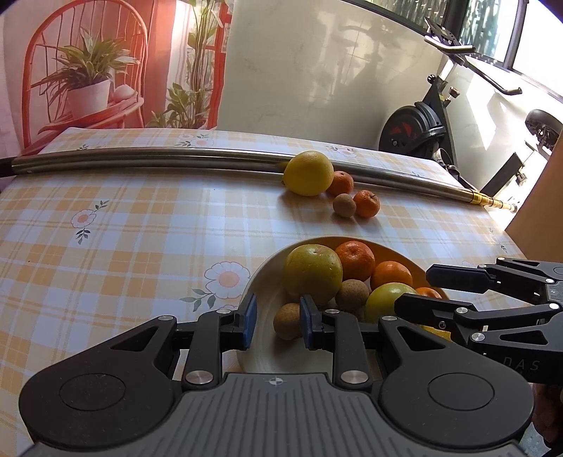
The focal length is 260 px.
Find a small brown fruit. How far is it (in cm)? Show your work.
Position in the image: (287, 321)
Edges: (285, 304), (288, 340)
Apparent size = √((288 - 285)² + (340 - 304)²) = 36 px
Physical size ≈ 2.5 cm
Depth = focal length · physical size / apparent size = 260 · 2.5 / 36 = 18.1 cm
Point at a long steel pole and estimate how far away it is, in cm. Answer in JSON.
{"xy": [158, 163], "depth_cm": 31.2}
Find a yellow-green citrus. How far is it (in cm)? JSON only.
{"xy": [387, 299], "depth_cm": 17.4}
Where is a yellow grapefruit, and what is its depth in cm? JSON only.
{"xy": [309, 173], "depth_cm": 30.2}
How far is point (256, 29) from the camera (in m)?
0.992
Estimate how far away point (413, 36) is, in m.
1.047
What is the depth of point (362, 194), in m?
0.312
